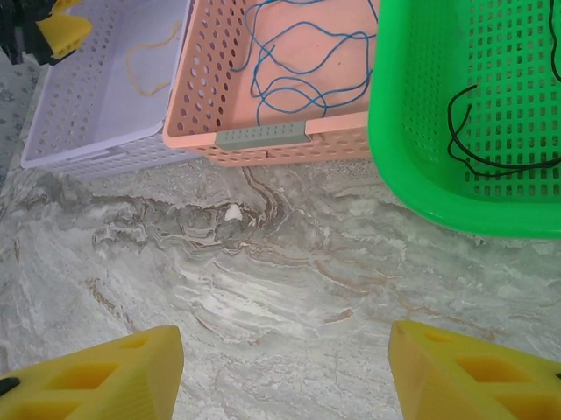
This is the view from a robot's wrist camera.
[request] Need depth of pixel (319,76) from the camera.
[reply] 0.347 metres
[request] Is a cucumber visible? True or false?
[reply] false
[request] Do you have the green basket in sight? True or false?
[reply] true
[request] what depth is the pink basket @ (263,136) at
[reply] 0.256 metres
